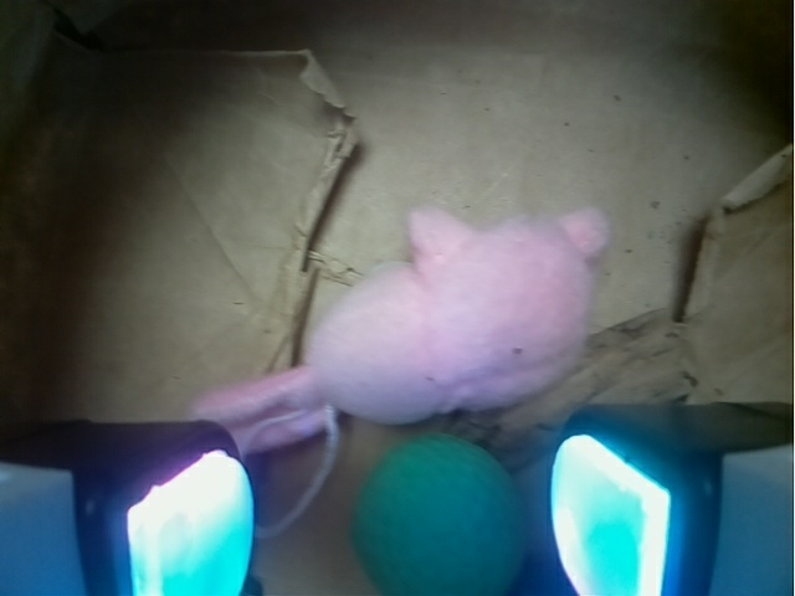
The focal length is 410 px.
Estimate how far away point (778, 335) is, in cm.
9.9
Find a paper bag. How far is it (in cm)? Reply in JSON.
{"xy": [185, 185], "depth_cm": 12.1}
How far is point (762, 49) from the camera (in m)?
0.099
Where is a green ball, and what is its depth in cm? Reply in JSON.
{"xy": [434, 515], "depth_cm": 8.3}
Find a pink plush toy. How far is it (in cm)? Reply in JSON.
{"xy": [461, 330], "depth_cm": 7.9}
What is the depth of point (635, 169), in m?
0.108
